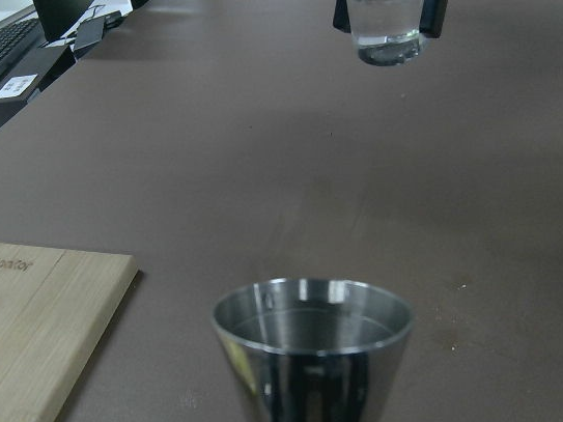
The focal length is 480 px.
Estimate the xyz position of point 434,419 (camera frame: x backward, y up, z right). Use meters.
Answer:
(-0.285, -0.123, 0.090)

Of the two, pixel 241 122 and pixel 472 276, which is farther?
pixel 241 122

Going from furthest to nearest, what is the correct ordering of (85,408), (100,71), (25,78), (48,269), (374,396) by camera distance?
(25,78) > (100,71) > (48,269) > (85,408) > (374,396)

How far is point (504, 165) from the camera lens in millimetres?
459

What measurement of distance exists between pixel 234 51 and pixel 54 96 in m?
0.27

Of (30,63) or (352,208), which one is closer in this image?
(352,208)

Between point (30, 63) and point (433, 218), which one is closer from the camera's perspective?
point (433, 218)

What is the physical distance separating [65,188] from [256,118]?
0.23m

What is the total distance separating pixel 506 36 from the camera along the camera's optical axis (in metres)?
0.67

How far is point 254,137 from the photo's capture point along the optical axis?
54.7 cm

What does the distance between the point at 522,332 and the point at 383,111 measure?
12.11 inches

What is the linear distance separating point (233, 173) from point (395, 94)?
0.747ft

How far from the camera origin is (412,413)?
28.9 centimetres

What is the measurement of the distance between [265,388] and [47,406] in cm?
26.0

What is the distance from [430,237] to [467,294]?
2.44 inches

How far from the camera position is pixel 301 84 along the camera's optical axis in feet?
2.07

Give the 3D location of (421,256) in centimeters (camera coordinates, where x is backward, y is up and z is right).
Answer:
(-38.3, -3.6, 11.0)

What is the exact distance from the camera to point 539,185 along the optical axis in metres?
0.43

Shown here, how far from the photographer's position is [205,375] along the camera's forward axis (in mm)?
322

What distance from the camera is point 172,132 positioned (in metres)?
0.57

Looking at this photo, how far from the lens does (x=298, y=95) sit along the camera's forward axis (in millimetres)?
608

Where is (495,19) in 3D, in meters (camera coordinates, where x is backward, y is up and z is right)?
(-0.721, 0.282, 0.314)

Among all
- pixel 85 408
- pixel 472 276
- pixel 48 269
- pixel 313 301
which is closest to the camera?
pixel 313 301
